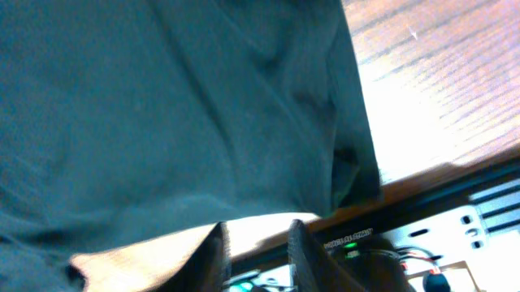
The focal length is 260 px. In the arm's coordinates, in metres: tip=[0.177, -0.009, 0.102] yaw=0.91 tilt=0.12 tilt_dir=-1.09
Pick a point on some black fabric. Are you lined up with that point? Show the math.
Black fabric: pixel (183, 108)
Going straight down, the gripper lands at: (266, 110)
Error right in the image ≈ -0.063 m
Error up in the image ≈ -0.001 m
Image right, in the arm's axes = (cos(yaw), sin(yaw)) = (cos(0.91), sin(0.91)) = (0.614, 0.790)
Image up, in the arm's axes = (-sin(yaw), cos(yaw)) = (-0.790, 0.614)
Move = error right × image right + error up × image up = -0.063 × (0.614, 0.790) + (-0.001) × (-0.790, 0.614) = (-0.038, -0.050) m
New position = tip + move = (0.177, -0.009) + (-0.038, -0.050) = (0.139, -0.059) m
Distance to move = √((-0.038)² + (-0.050)²) = 0.063 m
Lined up (within 0.02 m)? 0.063 ≥ 0.02, so no
